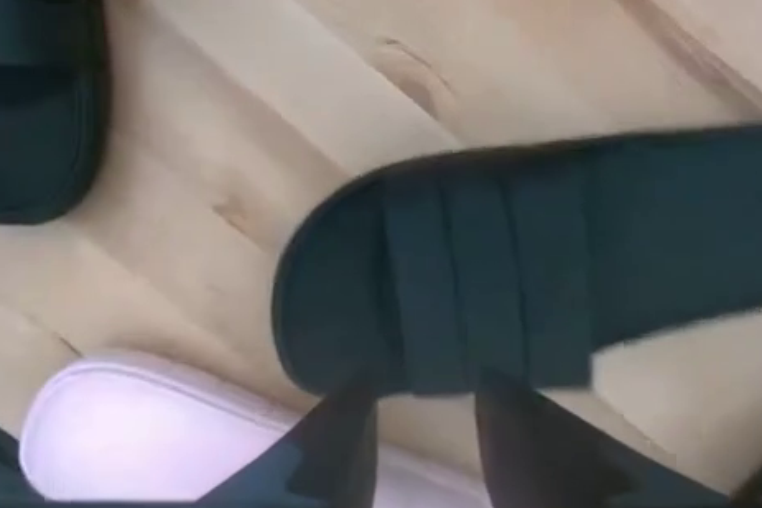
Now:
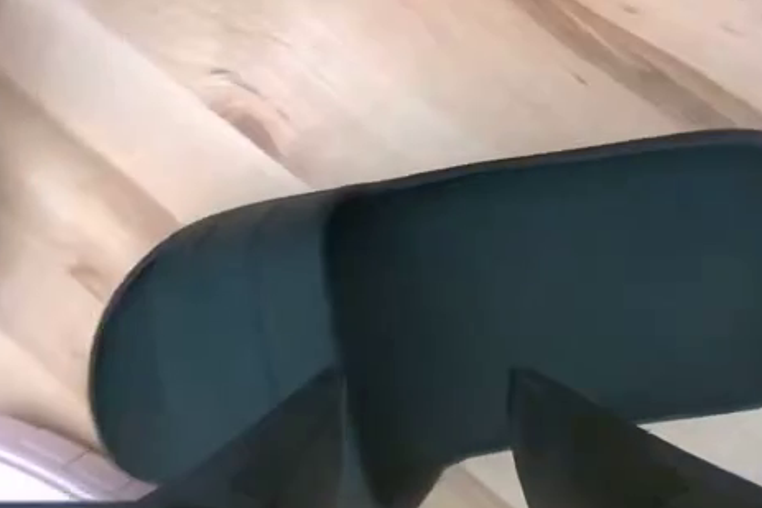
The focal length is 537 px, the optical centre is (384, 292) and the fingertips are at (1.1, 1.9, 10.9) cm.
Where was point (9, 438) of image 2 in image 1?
[156, 367]
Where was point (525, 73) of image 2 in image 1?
[636, 69]
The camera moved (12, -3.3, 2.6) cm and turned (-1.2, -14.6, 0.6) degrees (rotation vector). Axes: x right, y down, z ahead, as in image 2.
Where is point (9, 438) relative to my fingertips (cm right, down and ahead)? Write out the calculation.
Match in image 1: (156, 367)
Lens distortion: small
With the camera's turn undone = (156, 367) rotated by (1.2, 14.6, -0.6) degrees = (306, 352)
Parallax in x = 306 - 9 = 297 px
Pixels from centre = 306 - 384 = -78 px
Depth = (focal length × move right - pixels from centre × move ahead) / parallax = (537 × 12 - (-78) × 2.6) / 297 = (6444 - (-202.8)) / 297 = 6646.8 / 297 = 22.4 cm
Right of the camera ≈ -15.9 cm
Down from the camera ≈ 6.2 cm
From the fingertips = (right, down, depth) - fingertips = (-15.9, 6.2, 22.4) - (1.1, 1.9, 10.9) = (-17.0, 4.3, 11.5) cm
Between the fingers? no
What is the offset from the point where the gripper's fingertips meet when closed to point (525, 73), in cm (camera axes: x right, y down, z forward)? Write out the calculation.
Match in image 1: (636, 69)
Lens distortion: small
With the camera's turn undone = (636, 69) rotated by (1.2, 14.6, -0.6) degrees = (831, 11)
Parallax in x = 831 - 525 = 306 px
Pixels from centre = 831 - 384 = 447 px
Depth = (focal length × move right - pixels from centre × move ahead) / parallax = (537 × 12 - 447 × 2.6) / 306 = (6444 - 1162.2) / 306 = 5281.8 / 306 = 17.3 cm
Right of the camera = (x - centre x) × depth / focal length = (525 - 384) × 17.3 / 537 = 4.5 cm
Down from the camera = (y - centre y) × depth / focal length = (73 - 292) × 17.3 / 537 = -7.1 cm
From the fingertips = (right, down, depth) - fingertips = (4.5, -7.1, 17.3) - (1.1, 1.9, 10.9) = (3.4, -9.0, 6.4) cm
Between the fingers? no
